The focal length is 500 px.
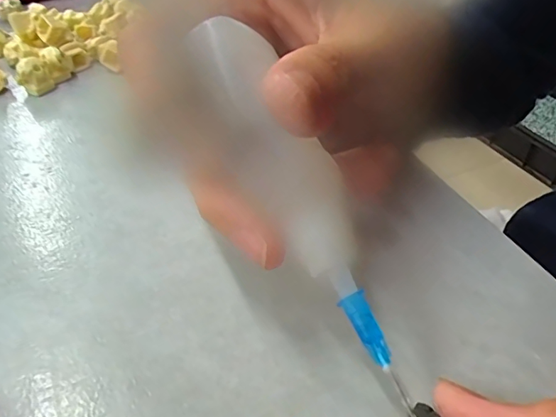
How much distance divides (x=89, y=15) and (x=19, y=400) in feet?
0.75

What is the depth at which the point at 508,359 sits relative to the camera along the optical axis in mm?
128

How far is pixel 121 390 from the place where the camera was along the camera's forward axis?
4.79 inches

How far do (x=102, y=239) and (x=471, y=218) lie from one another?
0.12 m

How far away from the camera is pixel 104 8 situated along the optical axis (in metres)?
0.29

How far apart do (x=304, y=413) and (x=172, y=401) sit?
0.03 metres

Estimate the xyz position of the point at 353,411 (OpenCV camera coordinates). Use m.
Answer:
(0.018, 0.048, 0.118)

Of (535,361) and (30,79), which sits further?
(30,79)

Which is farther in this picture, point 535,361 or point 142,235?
point 142,235

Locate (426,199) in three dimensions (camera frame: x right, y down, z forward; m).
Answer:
(0.050, -0.003, 0.165)

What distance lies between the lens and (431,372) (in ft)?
0.41

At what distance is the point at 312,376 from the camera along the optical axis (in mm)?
125

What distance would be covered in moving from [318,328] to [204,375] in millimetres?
33

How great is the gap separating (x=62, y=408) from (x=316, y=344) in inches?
2.51

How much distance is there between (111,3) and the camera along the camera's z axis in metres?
0.29

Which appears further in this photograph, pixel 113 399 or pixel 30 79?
pixel 30 79

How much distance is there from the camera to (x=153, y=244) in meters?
0.16

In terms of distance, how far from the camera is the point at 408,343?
0.13 meters

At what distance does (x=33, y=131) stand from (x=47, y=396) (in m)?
0.13

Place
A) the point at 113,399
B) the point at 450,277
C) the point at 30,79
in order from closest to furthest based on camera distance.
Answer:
the point at 113,399 < the point at 450,277 < the point at 30,79

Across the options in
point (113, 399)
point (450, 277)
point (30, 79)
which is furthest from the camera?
point (30, 79)

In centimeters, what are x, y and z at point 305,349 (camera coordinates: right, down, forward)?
(0.7, 3.7, 13.1)

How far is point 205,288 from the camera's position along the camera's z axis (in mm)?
147
